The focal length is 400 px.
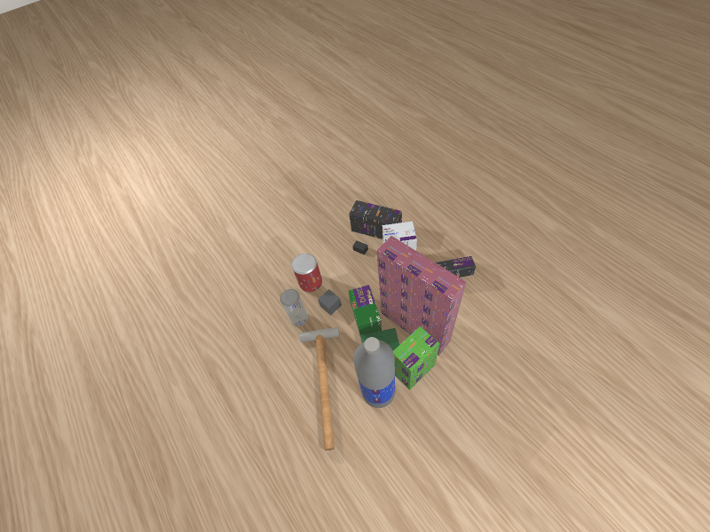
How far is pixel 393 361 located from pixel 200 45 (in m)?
2.16

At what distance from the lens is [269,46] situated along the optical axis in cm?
209.8

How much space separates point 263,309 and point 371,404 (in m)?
0.44

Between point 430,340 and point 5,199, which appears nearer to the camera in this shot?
point 430,340

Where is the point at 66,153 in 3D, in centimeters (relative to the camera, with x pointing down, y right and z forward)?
(-49.2, -126.7, 173.2)

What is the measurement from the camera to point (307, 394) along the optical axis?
104.6cm

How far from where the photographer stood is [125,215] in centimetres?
148.3

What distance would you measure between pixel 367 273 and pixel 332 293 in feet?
0.48

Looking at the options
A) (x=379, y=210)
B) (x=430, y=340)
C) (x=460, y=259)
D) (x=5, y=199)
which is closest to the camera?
(x=430, y=340)

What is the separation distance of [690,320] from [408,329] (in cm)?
75.5

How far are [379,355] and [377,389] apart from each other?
0.423ft

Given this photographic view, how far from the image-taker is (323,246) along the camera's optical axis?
4.324 ft

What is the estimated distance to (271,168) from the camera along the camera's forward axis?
1.56 meters

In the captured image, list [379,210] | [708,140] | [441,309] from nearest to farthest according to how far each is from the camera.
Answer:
[441,309], [379,210], [708,140]

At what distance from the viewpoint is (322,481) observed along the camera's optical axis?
929 mm

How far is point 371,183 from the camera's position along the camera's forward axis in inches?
57.45

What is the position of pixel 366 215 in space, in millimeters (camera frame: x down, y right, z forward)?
(-162, 38, 1258)

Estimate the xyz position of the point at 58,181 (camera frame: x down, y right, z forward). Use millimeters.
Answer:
(-350, -1226, 1632)

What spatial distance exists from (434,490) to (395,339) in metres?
0.37

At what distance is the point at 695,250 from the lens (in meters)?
1.18

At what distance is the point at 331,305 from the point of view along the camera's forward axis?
1.14 m

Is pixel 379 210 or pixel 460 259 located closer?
pixel 460 259
